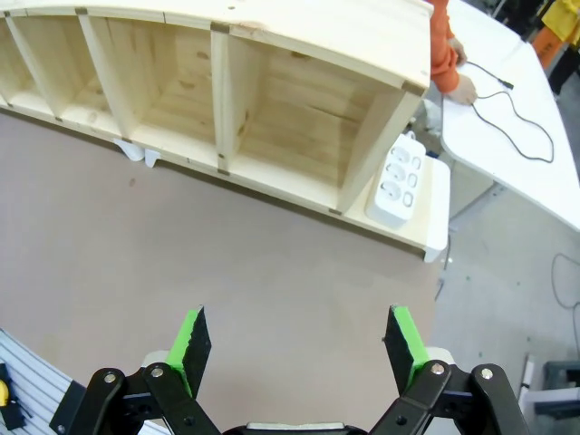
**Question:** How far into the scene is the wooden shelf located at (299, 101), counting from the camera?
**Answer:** Approx. 56.5 centimeters

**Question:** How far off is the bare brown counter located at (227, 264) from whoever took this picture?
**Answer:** Approx. 51.9 centimeters

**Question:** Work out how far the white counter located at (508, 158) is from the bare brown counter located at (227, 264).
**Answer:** Approx. 80.2 centimeters

